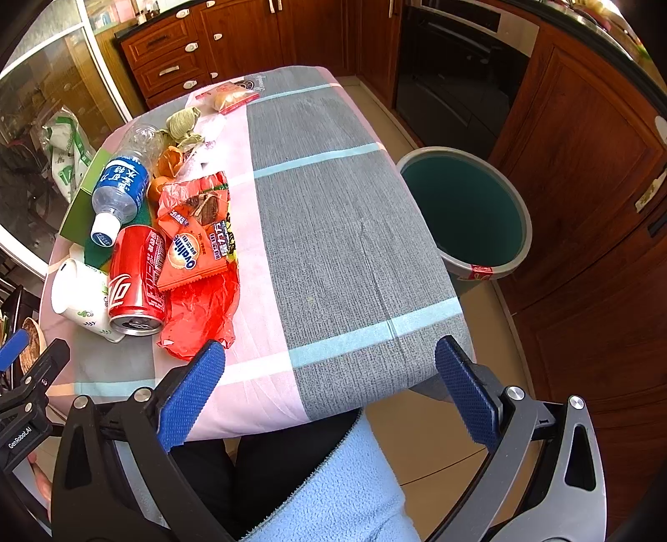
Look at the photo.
[request] Measure how much further back the spot at (202, 106) is relative to the spot at (181, 186). [metres]
[reply] My estimate is 0.151 m.
[request] Measure how much further back the spot at (457, 199) is relative to the spot at (334, 314). [metres]
[reply] My estimate is 0.232 m.
[request] Measure how much further back the spot at (447, 156) is relative to the spot at (351, 345). [metres]
[reply] My estimate is 0.182 m.
[request] In this picture, how far from the camera is the spot at (532, 298) (metres)?
[reply] 0.493 m or so.
